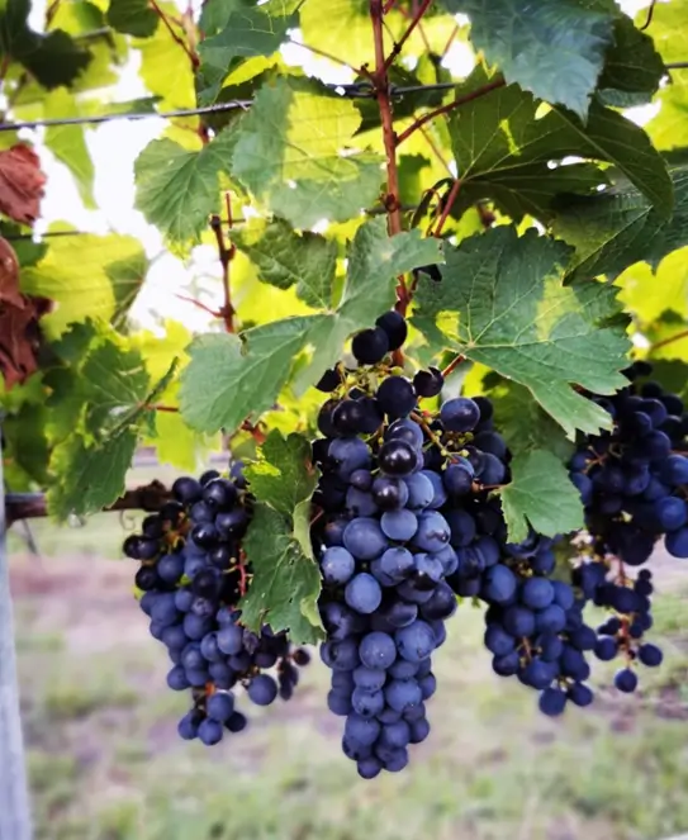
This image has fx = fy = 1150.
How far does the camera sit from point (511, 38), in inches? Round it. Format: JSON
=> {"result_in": 17}
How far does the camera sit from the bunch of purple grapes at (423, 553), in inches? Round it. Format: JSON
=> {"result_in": 18}
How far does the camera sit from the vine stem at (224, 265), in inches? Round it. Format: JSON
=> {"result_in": 24}
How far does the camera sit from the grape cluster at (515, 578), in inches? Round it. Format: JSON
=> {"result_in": 21}
